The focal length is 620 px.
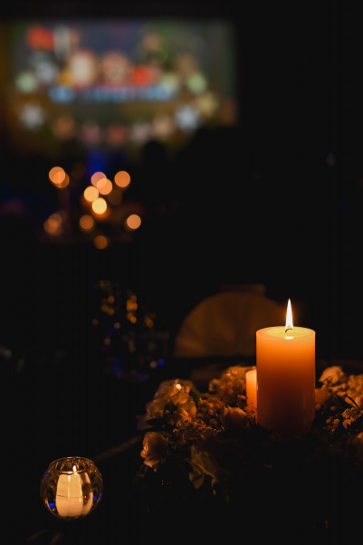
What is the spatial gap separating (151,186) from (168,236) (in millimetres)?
1206

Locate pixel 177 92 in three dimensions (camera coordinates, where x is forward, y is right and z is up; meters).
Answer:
(5.92, -0.03, 1.72)

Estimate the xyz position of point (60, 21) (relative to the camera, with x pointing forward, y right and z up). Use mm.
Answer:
(5663, -1115, 2308)

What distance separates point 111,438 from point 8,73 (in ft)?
17.3

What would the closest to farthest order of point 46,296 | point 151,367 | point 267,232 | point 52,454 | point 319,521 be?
point 319,521, point 151,367, point 52,454, point 267,232, point 46,296

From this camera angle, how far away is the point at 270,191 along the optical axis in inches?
105

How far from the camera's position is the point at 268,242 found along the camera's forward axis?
2.48m

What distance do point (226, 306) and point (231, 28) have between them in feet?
15.5

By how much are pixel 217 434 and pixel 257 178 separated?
6.59 ft

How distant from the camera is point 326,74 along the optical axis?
5250 millimetres

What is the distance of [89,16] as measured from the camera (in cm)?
566

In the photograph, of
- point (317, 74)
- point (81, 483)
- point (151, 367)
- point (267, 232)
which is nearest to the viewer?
point (81, 483)

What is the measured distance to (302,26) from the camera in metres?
5.39

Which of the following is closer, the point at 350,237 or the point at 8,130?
the point at 350,237

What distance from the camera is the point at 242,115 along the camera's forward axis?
5831mm

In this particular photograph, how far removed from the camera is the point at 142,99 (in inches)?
234

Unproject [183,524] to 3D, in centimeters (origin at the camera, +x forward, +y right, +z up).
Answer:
(65, 0, -27)

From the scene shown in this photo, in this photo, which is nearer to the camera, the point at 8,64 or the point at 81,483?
the point at 81,483

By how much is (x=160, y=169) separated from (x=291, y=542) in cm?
313

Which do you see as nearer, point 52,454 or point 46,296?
point 52,454

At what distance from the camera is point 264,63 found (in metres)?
5.67

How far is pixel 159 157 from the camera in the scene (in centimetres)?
364

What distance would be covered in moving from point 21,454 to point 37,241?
189cm
